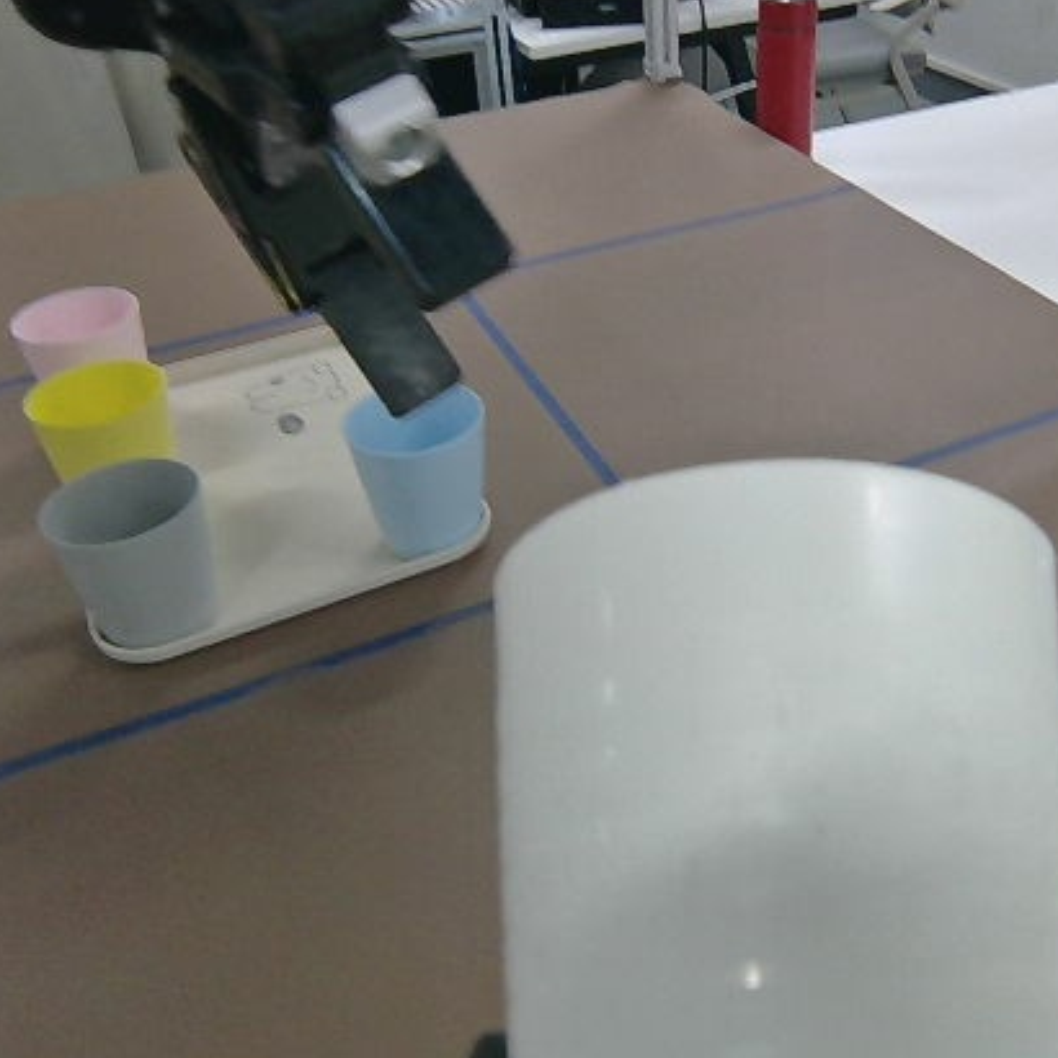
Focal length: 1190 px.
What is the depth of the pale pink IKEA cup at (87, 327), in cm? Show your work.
True size ≈ 8.0 cm
Endpoints: (16, 341), (140, 318)
Apparent size = √((140 - 16)² + (341 - 318)²) = 126 px
Depth = focal length × true size / apparent size = 1190 × 8.0 / 126 = 75.6 cm
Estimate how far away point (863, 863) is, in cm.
11.7
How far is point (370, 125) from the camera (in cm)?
29.8
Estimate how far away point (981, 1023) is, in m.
0.115
